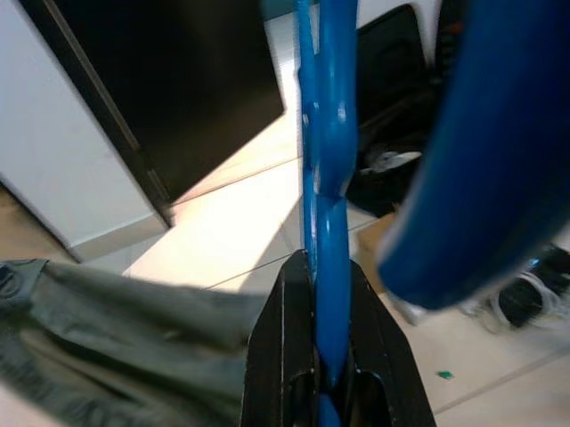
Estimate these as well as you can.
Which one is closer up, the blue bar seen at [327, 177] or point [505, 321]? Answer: blue bar seen at [327, 177]
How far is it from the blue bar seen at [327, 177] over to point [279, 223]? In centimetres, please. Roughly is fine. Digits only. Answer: 108
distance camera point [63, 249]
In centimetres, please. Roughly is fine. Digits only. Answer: 117
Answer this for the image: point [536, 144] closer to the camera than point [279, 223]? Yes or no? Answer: Yes
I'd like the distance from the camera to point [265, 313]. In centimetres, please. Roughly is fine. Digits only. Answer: 8
